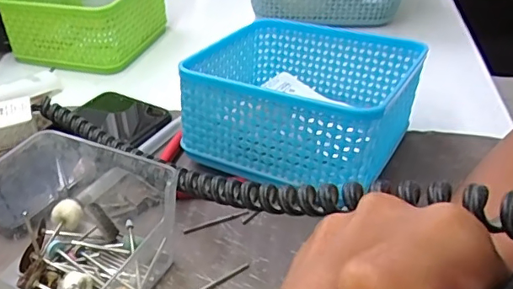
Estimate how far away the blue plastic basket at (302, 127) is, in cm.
34.6
